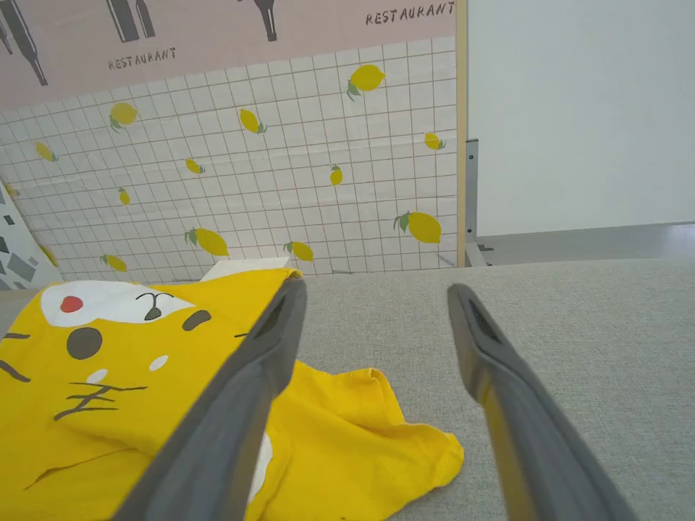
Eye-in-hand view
### Which sits further from the lens, pixel (544, 444) or pixel (48, 39)?
Pixel (48, 39).

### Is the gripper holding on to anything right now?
No, its fingers are open with nothing gripped between them.

### I'm checking: the lemon-print panel @ (262, 181) further than 2000 mm from the camera?
No.

### Relative to the camera, is pixel (331, 272) nearer than pixel (240, 50)?
No.

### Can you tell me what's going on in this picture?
A gripper with two open fingers hovers in front of a grey surface where a bright yellow cloth with a cartoon animal face lies crumpled, with a lemon-patterned panel and a plain pale wall behind it.

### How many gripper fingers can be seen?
There are two gripper fingers in view.

